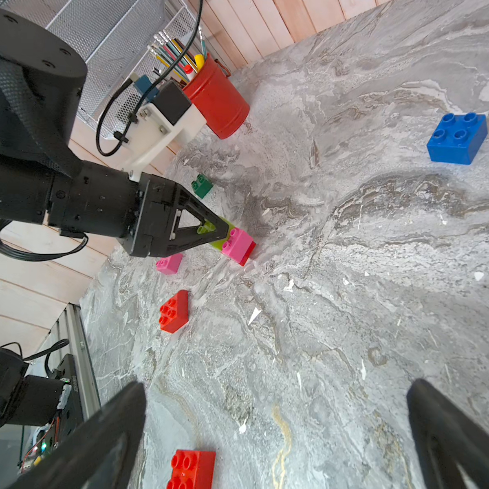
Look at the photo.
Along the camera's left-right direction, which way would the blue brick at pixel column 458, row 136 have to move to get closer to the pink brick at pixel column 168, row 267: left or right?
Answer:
left
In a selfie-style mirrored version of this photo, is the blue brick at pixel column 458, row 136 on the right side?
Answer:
no
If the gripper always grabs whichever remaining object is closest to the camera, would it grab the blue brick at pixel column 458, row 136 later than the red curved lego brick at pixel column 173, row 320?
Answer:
no
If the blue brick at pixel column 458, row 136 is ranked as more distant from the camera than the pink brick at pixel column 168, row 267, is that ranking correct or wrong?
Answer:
wrong
